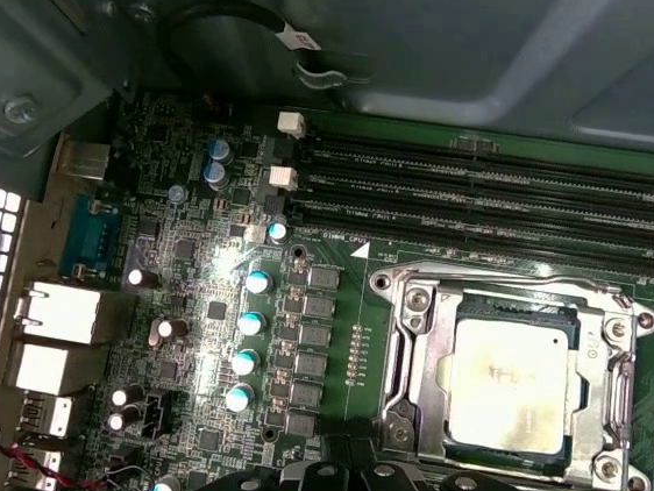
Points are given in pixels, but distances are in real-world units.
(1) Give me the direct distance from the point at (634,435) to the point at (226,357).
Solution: They're about 14.5 centimetres apart.
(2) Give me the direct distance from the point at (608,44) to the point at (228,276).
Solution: They're about 13.6 centimetres apart.
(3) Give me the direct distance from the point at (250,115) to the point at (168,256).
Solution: They're about 6.3 centimetres apart.
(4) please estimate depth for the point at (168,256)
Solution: That's 17.2 centimetres.
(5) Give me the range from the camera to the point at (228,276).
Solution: Roughly 17.1 centimetres.
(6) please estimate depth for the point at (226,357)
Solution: 16.7 centimetres, roughly.
